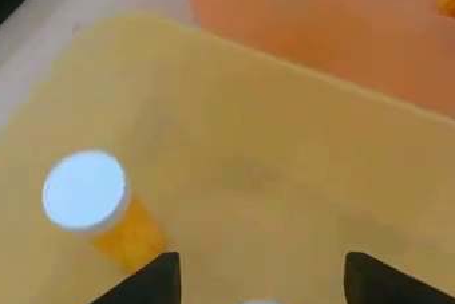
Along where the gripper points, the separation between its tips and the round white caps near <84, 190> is 2.6 cm.
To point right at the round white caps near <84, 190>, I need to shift 5.2 cm left and 1.3 cm up.
